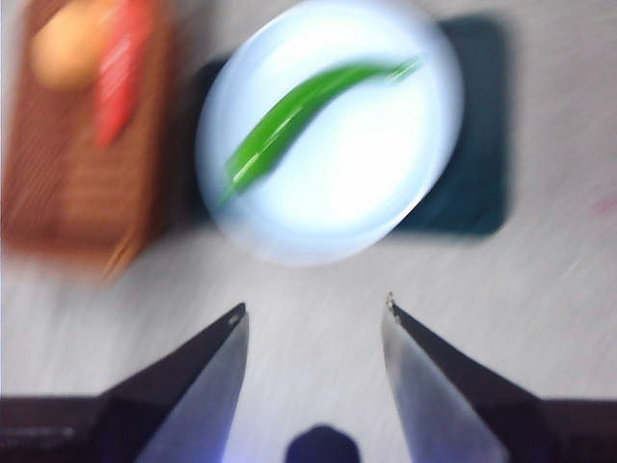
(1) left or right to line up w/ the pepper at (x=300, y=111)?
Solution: Left.
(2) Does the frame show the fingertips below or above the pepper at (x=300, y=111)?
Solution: Below.
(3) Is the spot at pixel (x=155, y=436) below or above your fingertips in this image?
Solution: Below.
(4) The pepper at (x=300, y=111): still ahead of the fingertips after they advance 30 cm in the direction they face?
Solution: No.
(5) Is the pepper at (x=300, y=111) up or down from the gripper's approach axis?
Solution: Up.
